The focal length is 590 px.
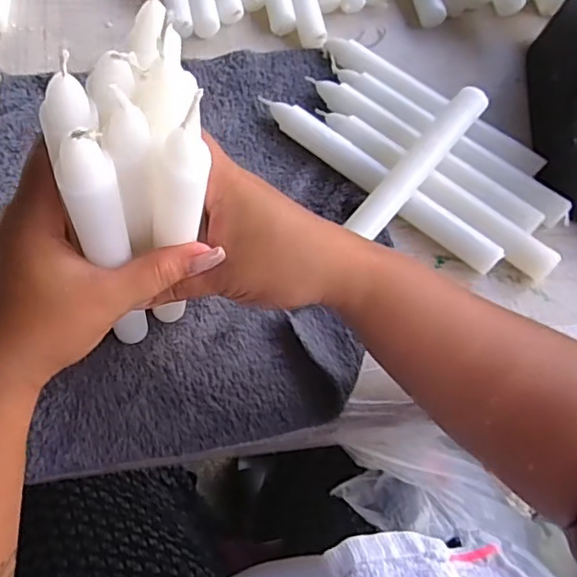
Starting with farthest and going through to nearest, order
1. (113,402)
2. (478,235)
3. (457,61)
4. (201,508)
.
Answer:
(201,508) > (457,61) > (478,235) > (113,402)

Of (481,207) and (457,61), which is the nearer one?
(481,207)

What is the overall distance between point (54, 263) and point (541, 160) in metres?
0.378

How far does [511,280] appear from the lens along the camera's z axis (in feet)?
1.453

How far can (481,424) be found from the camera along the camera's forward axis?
31.9cm

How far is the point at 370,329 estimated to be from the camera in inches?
12.13

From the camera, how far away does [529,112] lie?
0.517m

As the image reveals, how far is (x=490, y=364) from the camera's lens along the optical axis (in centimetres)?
30.4

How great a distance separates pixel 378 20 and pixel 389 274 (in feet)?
1.098

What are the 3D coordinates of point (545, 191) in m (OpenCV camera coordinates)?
(0.184, -0.071, 0.459)

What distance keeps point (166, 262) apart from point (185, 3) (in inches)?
12.46

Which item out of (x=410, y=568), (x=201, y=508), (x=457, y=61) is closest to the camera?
(x=410, y=568)

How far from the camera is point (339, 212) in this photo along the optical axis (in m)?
0.433

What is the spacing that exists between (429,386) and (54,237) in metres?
0.205

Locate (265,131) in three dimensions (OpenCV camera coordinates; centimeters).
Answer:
(-2.0, -12.3, 45.8)

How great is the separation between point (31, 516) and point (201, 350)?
23.7 centimetres

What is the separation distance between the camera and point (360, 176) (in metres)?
0.442

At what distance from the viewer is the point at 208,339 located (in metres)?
0.381

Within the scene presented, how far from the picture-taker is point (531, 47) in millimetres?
537

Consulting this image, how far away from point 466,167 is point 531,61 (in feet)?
0.514

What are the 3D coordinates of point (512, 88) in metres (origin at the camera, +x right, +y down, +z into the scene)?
(0.185, -0.170, 0.525)

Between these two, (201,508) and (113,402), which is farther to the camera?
(201,508)

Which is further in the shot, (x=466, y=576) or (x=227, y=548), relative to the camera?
(x=227, y=548)
